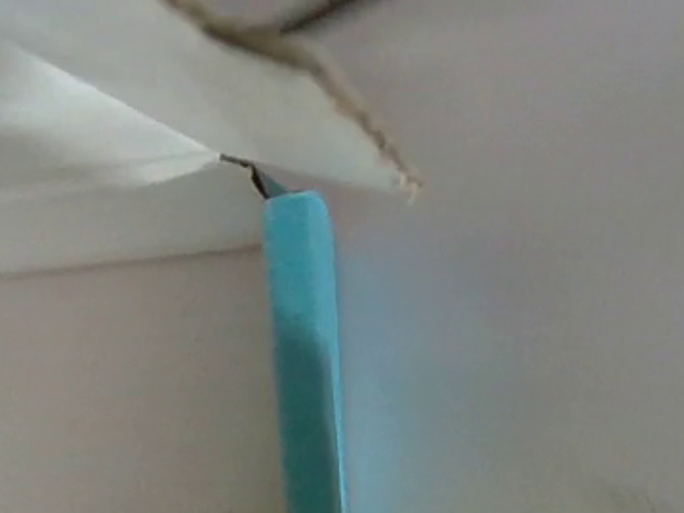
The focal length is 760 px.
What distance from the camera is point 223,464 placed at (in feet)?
0.351

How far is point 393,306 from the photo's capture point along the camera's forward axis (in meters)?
0.105

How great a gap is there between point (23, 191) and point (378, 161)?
6.0cm

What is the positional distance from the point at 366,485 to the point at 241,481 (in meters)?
0.018

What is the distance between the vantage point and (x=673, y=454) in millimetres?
93

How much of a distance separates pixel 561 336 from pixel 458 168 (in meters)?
0.027

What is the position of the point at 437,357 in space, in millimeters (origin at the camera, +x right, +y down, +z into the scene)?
(13, 14, 102)

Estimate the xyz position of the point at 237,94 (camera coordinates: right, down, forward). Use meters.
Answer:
(-0.015, -0.024, 0.111)

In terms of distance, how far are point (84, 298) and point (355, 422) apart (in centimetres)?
4.8

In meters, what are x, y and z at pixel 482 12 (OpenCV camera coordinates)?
(0.020, -0.034, 0.110)

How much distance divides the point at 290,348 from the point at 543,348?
40 mm

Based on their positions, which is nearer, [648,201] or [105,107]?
[648,201]

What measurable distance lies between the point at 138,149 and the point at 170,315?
0.027m

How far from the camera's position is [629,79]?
0.103 metres

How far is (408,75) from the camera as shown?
0.111 meters

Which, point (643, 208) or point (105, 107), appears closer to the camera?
point (643, 208)

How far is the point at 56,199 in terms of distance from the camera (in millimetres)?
122

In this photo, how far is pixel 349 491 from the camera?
0.100 m

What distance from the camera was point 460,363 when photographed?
10.1 centimetres

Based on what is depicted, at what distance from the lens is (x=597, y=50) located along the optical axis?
0.104m
